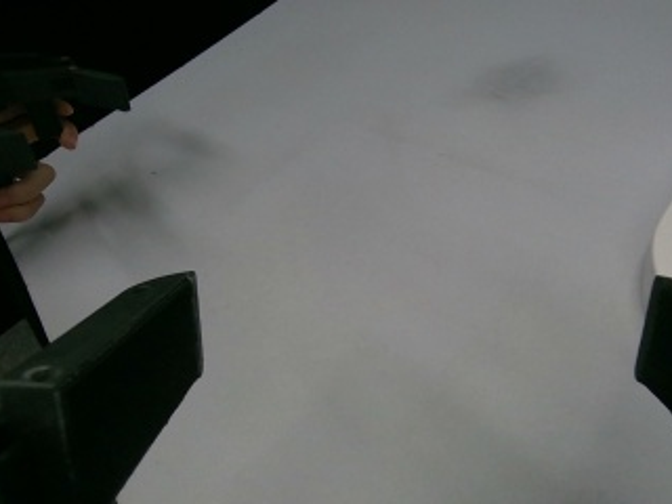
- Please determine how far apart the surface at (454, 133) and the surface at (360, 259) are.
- 112 mm
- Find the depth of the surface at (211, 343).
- 263 mm
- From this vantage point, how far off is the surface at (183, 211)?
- 361 mm
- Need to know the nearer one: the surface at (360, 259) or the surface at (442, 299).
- The surface at (442, 299)
